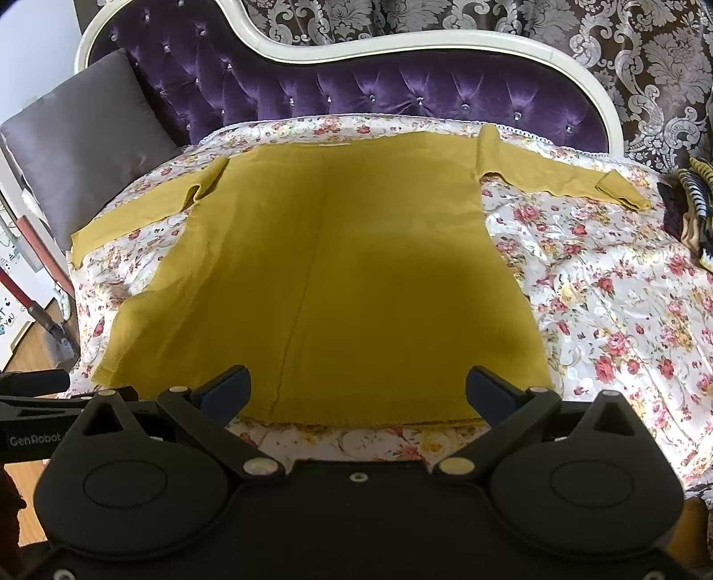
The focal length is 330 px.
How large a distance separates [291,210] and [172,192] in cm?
28.2

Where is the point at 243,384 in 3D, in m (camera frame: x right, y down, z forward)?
(-0.045, 0.035, 0.118)

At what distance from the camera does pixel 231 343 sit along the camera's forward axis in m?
0.272

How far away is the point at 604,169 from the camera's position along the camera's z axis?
44.6 cm

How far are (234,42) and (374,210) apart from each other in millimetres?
625

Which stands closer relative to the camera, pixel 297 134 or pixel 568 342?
pixel 568 342

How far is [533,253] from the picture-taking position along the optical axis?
332 mm

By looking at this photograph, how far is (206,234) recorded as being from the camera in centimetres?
39.6

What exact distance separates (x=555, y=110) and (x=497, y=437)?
61.6 cm

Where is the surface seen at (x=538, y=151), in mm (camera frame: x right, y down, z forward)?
(304, -241, 475)

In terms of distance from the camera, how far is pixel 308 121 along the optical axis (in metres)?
0.600

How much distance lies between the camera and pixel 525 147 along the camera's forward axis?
1.579 ft

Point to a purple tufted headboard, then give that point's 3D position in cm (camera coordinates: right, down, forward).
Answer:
(356, 93), at (-0.9, -40.2, 58.8)

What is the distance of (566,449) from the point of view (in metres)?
0.053

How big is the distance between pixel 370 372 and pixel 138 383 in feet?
0.666

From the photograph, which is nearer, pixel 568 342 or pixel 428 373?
pixel 428 373

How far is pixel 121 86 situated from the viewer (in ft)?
1.642

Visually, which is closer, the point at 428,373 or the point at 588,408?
the point at 588,408
